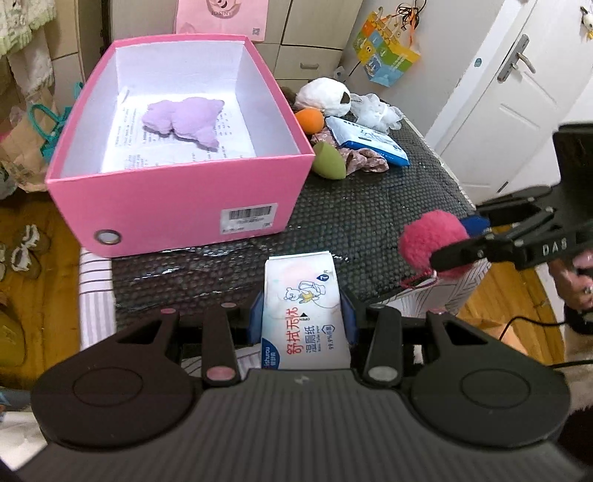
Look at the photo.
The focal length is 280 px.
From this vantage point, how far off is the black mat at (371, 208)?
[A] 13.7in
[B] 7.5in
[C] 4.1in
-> A
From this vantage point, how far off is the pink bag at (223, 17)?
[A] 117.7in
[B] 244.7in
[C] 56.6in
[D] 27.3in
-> D
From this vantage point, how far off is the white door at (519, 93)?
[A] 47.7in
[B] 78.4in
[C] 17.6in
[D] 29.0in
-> D
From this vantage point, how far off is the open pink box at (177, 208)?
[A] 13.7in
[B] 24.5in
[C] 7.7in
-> C
